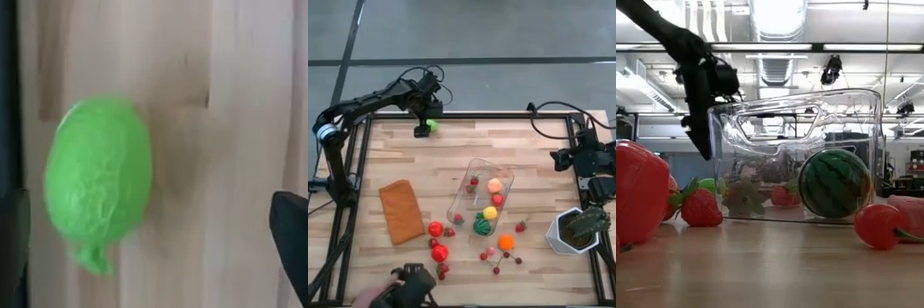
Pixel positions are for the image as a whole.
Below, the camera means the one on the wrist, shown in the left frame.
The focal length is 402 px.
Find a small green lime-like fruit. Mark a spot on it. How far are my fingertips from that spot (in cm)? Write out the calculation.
Where the fingertips would meet: at (153, 207), depth: about 11.0 cm
Small green lime-like fruit: at (96, 179), depth: about 16.3 cm
Ahead = object depth - fingertip depth = 16.3 - 11.0 = 5.3 cm
Right of the fingertips: about -1.8 cm
Down from the fingertips: about -0.2 cm
Distance = sqrt(ahead^2 + right^2 + down^2) = sqrt(5.3^2 + (-1.8)^2 + (-0.2)^2) = 5.6 cm
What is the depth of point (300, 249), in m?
0.09
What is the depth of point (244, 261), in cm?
20.6
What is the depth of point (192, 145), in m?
0.20
